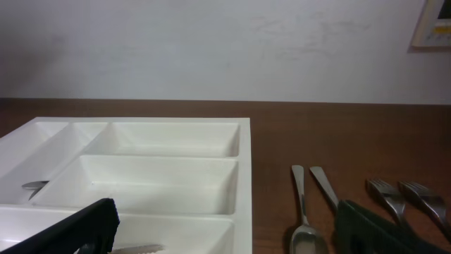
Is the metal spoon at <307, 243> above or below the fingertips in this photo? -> below
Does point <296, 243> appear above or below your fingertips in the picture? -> below
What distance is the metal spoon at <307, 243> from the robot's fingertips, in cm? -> about 21.3 cm
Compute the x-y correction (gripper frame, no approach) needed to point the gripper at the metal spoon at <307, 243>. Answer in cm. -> 9.5 cm right; 15.7 cm down
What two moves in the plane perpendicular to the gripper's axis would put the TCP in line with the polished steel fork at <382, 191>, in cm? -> 21.7 cm right; 13.9 cm down
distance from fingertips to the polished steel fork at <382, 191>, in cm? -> about 31.1 cm
